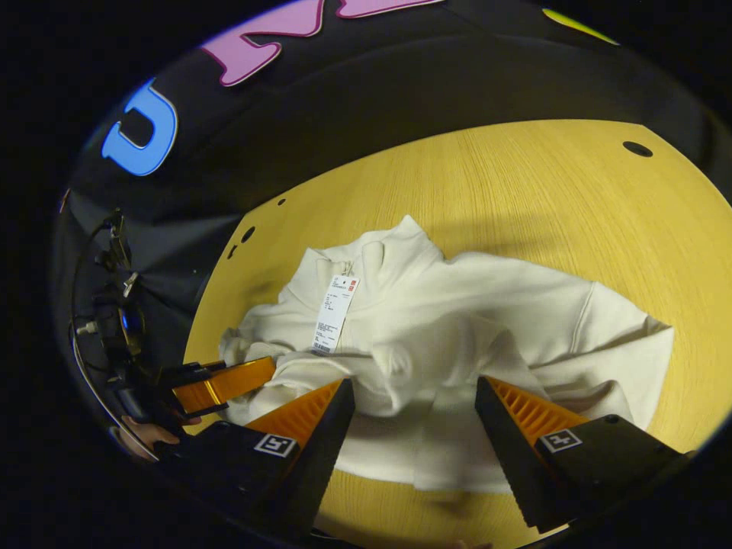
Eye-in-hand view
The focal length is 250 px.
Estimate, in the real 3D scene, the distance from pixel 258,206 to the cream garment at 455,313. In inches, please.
25.6 in

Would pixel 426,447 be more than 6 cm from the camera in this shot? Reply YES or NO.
YES

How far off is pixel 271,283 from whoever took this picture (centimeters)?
38.9 cm

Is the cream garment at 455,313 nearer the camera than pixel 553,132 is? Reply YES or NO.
YES

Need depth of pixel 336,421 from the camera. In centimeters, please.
10.4 cm

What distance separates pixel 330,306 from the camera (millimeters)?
271 mm

